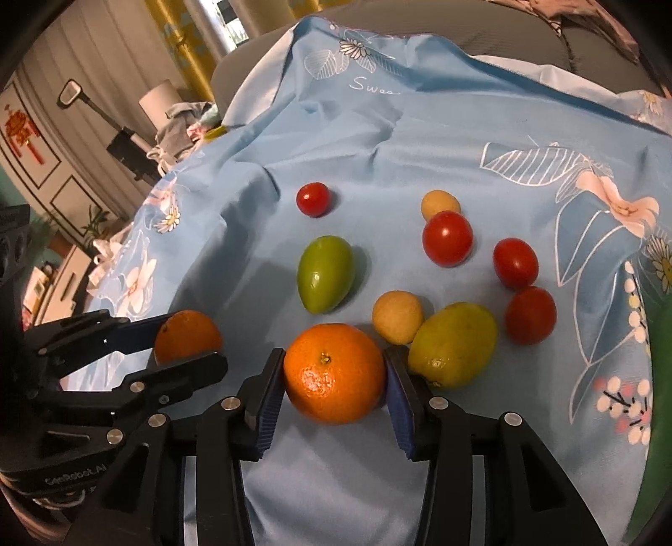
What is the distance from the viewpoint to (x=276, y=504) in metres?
0.097

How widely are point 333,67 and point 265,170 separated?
0.304m

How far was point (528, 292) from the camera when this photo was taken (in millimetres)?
99

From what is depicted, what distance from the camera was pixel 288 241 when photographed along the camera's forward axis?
0.198 meters

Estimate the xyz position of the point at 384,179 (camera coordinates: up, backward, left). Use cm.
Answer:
(8.5, -18.8, -3.9)

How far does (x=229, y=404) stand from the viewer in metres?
0.075

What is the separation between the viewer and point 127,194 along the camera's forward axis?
4.684ft

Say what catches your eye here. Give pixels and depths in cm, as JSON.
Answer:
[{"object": "green oval fruit", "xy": [325, 273], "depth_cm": 13.6}, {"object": "brighter orange", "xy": [334, 378], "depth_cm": 9.2}, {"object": "yellow-green fruit", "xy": [452, 344], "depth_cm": 9.2}]

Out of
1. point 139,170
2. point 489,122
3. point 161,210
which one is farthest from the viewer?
point 139,170

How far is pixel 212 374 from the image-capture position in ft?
0.367

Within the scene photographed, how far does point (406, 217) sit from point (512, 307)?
9.8cm

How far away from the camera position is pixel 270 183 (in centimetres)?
22.0

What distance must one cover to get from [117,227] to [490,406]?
8.614ft

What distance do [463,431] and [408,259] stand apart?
11.2 centimetres

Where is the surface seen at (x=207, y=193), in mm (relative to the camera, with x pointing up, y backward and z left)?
(112, -265, 150)

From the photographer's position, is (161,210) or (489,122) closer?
(489,122)

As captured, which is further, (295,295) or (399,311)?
(295,295)

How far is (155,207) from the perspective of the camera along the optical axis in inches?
13.01
